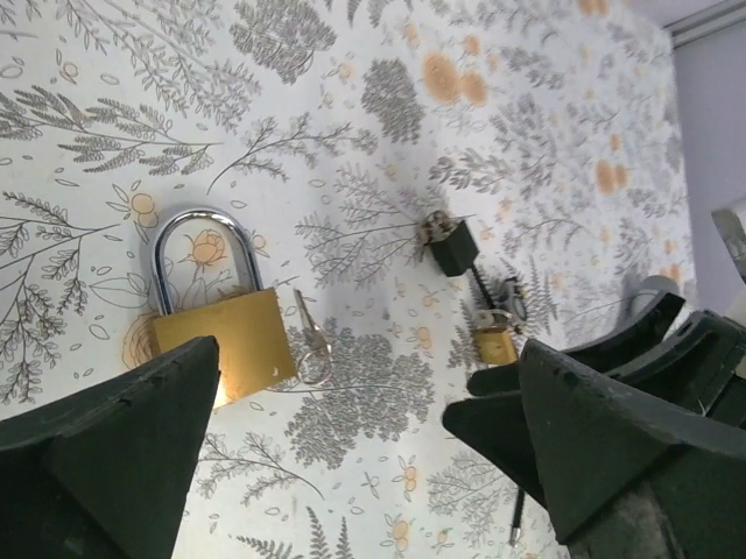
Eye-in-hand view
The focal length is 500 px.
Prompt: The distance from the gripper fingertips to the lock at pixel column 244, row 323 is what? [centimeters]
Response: 12.5

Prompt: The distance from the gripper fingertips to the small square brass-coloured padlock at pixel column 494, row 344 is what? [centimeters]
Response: 25.0

